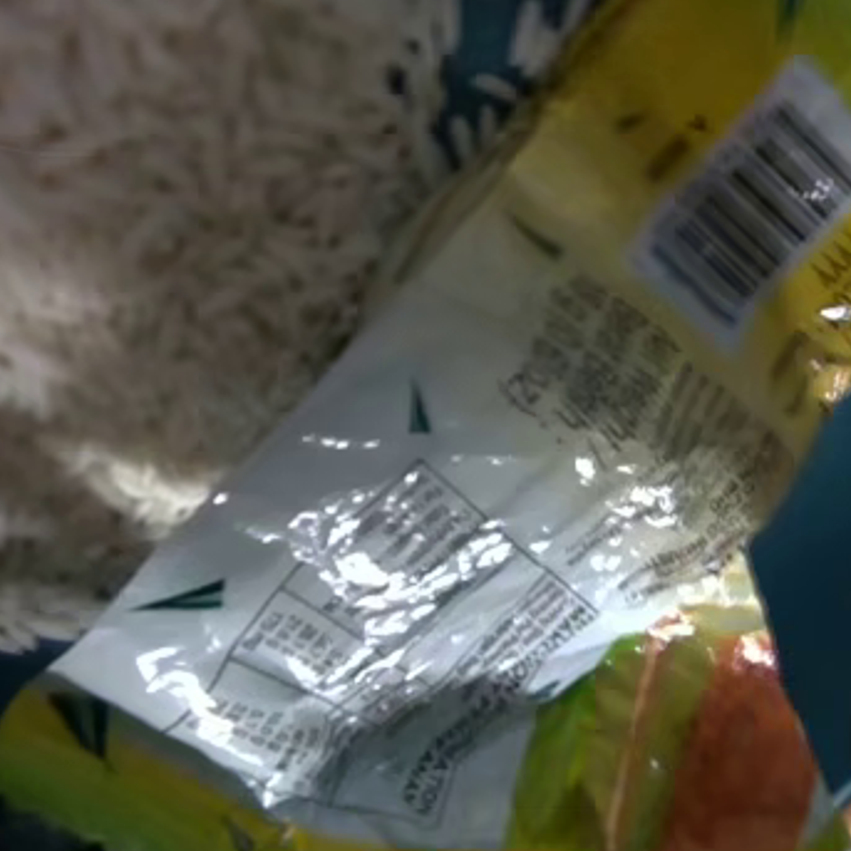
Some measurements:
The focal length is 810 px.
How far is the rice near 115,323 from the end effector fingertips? 6.1 centimetres.
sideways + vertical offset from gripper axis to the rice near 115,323 Left by 4.1 centimetres, up by 4.5 centimetres.
